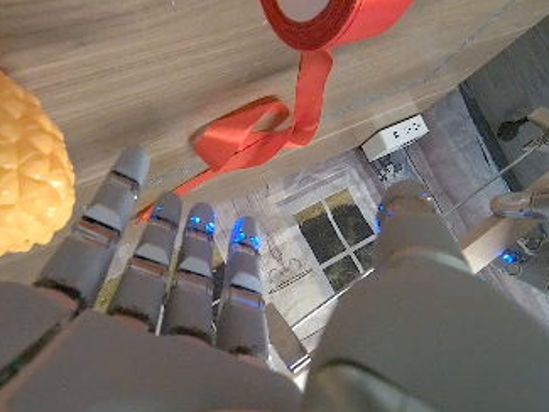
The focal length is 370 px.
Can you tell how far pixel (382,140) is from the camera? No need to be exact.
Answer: 94 cm
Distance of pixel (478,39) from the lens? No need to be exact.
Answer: 70 cm
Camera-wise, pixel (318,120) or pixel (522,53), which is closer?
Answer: pixel (318,120)
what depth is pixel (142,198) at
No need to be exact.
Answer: 53 cm
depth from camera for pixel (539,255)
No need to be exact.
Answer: 36 cm
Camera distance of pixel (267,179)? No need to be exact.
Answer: 82 cm
